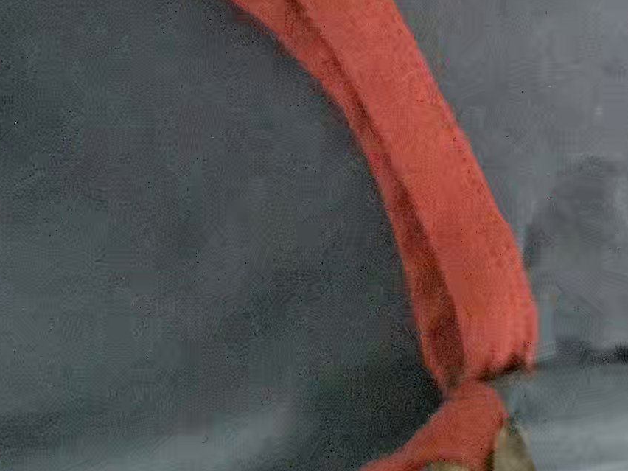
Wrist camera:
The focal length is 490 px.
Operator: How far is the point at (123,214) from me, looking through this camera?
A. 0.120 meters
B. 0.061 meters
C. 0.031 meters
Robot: A
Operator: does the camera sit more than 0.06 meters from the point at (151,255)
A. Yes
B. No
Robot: A
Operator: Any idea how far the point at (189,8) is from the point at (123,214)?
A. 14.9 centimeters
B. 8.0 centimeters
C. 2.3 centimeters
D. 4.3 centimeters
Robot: D
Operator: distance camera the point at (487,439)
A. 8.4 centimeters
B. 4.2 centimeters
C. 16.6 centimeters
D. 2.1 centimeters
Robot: A
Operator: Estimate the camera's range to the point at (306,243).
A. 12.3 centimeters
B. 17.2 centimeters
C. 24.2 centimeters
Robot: A
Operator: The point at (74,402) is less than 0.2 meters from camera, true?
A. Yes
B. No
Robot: A
